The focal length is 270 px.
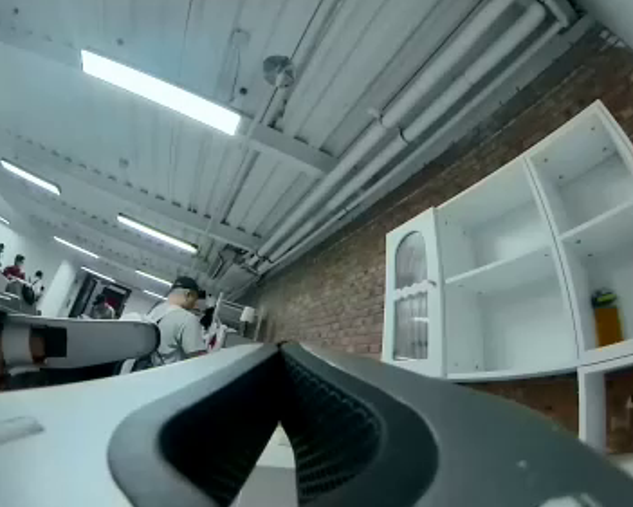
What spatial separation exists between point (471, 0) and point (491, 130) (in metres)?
0.724

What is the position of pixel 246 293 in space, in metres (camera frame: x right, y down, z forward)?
(-1.283, 0.750, 4.923)

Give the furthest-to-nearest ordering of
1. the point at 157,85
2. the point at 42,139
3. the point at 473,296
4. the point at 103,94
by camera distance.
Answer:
1. the point at 42,139
2. the point at 103,94
3. the point at 157,85
4. the point at 473,296

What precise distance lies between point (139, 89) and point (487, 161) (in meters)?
2.084

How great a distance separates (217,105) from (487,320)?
5.811 ft

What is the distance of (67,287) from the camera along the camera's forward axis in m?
4.683

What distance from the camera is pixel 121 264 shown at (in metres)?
4.569

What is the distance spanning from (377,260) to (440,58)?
1267 millimetres

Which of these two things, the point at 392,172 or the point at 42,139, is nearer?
the point at 392,172

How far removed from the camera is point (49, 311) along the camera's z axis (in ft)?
14.265

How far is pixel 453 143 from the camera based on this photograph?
1489 mm

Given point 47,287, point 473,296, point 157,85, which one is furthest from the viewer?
point 47,287

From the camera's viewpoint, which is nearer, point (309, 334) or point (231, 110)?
point (231, 110)

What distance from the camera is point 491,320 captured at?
971 mm

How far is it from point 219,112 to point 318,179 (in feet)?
3.934

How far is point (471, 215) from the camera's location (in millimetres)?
1068

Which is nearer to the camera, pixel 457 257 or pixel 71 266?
pixel 457 257

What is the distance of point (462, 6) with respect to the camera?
103.2 cm

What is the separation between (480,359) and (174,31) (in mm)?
2398

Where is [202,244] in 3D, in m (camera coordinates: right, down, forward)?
(-1.779, -0.115, 4.051)

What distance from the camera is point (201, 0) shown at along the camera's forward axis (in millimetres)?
1103

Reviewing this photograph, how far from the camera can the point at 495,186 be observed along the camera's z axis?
90.0 cm

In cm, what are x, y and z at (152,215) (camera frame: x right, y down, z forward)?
(-238.3, -50.6, 351.0)
